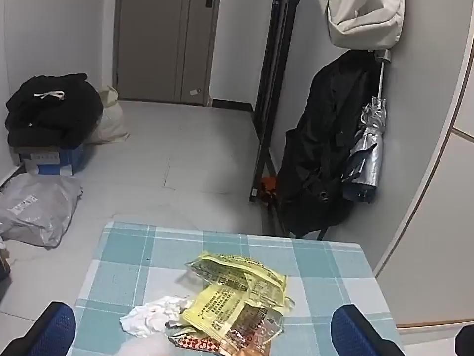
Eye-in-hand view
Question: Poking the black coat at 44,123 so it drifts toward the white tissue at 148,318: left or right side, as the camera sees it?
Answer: left

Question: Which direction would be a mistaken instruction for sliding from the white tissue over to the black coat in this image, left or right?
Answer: right

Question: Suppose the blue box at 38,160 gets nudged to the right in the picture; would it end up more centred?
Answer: yes

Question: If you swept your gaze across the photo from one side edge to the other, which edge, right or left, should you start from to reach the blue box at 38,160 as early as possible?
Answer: left

